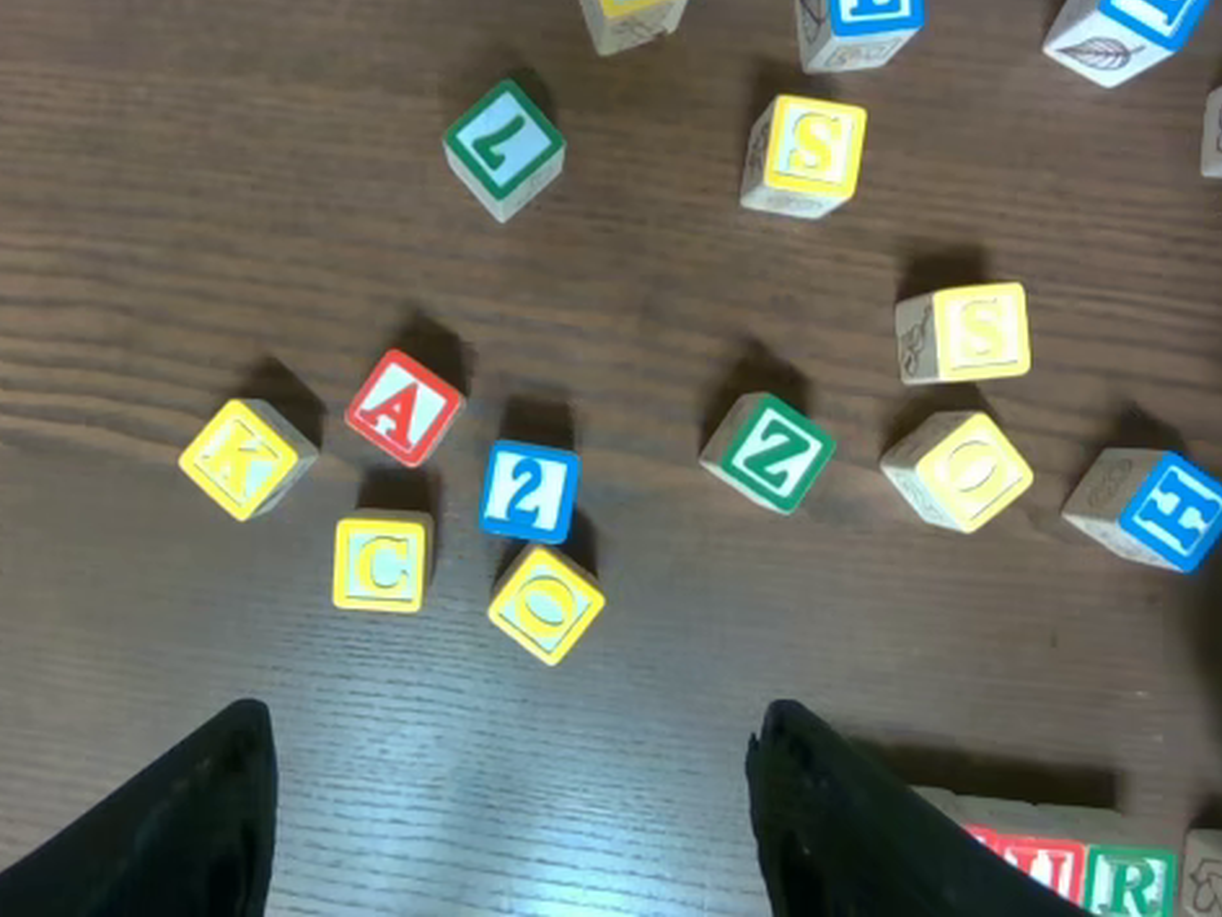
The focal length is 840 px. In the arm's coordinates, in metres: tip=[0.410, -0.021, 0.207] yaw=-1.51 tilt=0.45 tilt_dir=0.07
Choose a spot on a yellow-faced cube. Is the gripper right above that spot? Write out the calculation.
Yellow-faced cube: pixel (547, 602)
Where the gripper would land: (503, 539)
Offset right in the image: about 0.015 m
Offset up in the image: about -0.018 m
Image right, in the arm's axes = (cos(yaw), sin(yaw)) = (cos(-1.51), sin(-1.51)) = (0.061, -0.998)
Image up, in the arm's axes = (-sin(yaw), cos(yaw)) = (0.998, 0.061)
Move = offset right * image right + offset up * image up = 0.015 * (0.061, -0.998) + (-0.018) * (0.998, 0.061) = (-0.017, -0.016) m
Goal = tip + move = (0.410, -0.021) + (-0.017, -0.016) = (0.393, -0.037) m
Distance to move = sqrt((-0.017)^2 + (-0.016)^2) = 0.023 m
Lined up (within 0.02 m)? 0.023 >= 0.02, so no
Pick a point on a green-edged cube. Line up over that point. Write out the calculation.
Green-edged cube: pixel (1130, 874)
Where the gripper would land: (503, 539)
Offset right in the image: about 0.212 m
Offset up in the image: about -0.107 m
Image right, in the arm's axes = (cos(yaw), sin(yaw)) = (cos(-1.51), sin(-1.51)) = (0.061, -0.998)
Image up, in the arm's axes = (-sin(yaw), cos(yaw)) = (0.998, 0.061)
Move = offset right * image right + offset up * image up = 0.212 * (0.061, -0.998) + (-0.107) * (0.998, 0.061) = (-0.094, -0.218) m
Goal = tip + move = (0.410, -0.021) + (-0.094, -0.218) = (0.316, -0.239) m
Distance to move = sqrt((-0.094)^2 + (-0.218)^2) = 0.237 m
Lined up to begin with (within 0.02 m)? 0.237 >= 0.02, so no
